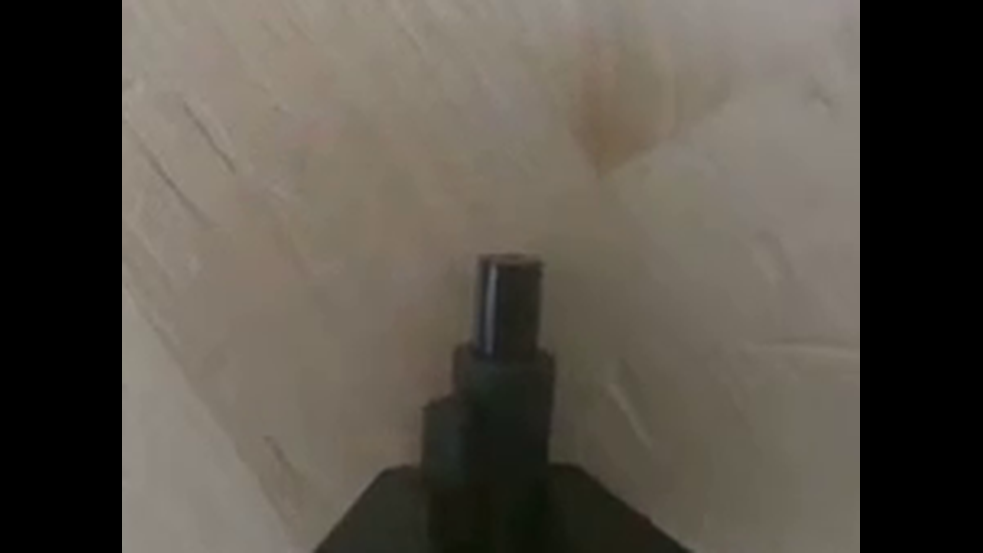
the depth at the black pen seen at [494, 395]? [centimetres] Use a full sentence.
From the viewpoint of this photo, the black pen seen at [494, 395] is 9cm away.

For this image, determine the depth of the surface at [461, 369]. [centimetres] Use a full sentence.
Judging by eye, the surface at [461, 369] is 9cm from the camera.

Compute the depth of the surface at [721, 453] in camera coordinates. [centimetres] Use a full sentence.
The distance between the camera and the surface at [721, 453] comes out to 9cm.

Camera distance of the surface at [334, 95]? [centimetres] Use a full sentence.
The distance from the camera to the surface at [334, 95] is 9cm.

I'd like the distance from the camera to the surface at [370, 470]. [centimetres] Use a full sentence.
The surface at [370, 470] is at a depth of 9cm.

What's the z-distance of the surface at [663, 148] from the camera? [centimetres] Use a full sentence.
From the viewpoint of this photo, the surface at [663, 148] is 9cm away.

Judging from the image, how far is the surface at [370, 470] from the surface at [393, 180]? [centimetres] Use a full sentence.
The actual distance between the surface at [370, 470] and the surface at [393, 180] is close to 3cm.

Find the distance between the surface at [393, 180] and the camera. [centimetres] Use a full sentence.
From the lens, the surface at [393, 180] is about 9cm away.

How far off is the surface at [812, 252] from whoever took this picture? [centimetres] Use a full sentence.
In this image, the depth of the surface at [812, 252] is roughly 9cm.

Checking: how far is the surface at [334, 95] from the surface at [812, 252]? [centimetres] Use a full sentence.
In the real scene, the surface at [334, 95] and the surface at [812, 252] are separated by 4cm, point to point.

